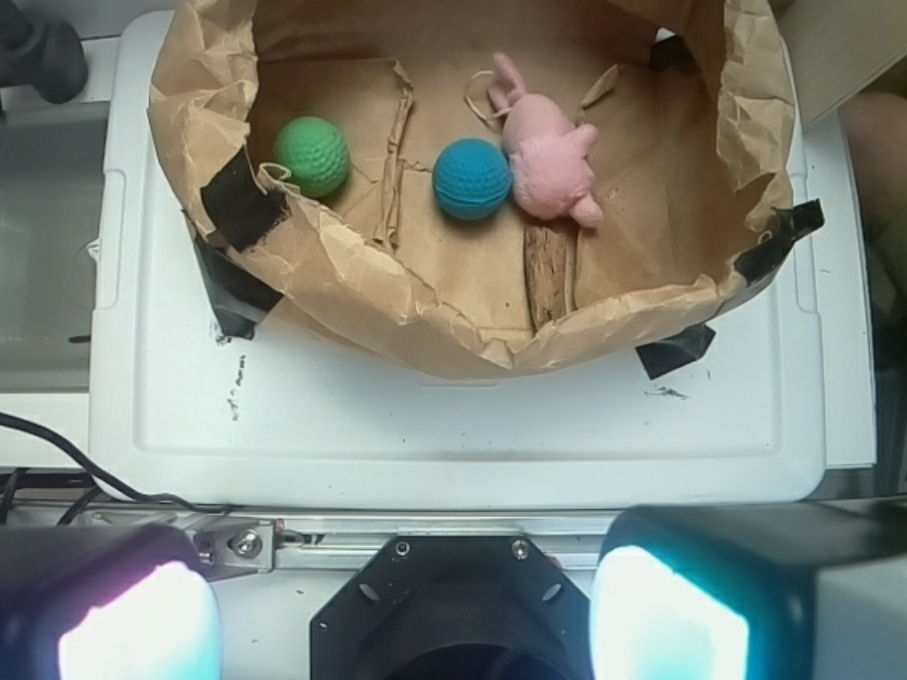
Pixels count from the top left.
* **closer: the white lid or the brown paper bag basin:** The brown paper bag basin
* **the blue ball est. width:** 4 centimetres
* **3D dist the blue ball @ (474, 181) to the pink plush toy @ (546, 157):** 4 centimetres
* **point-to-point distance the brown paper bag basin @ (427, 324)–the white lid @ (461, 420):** 13 centimetres
